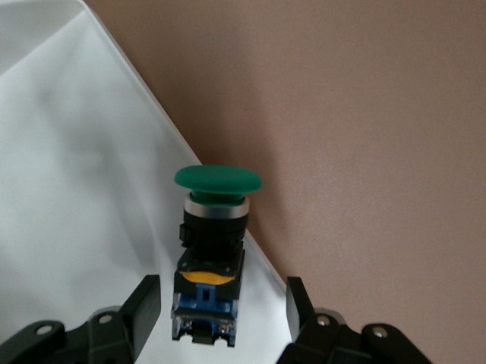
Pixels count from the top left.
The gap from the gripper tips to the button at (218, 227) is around 2.2 inches.
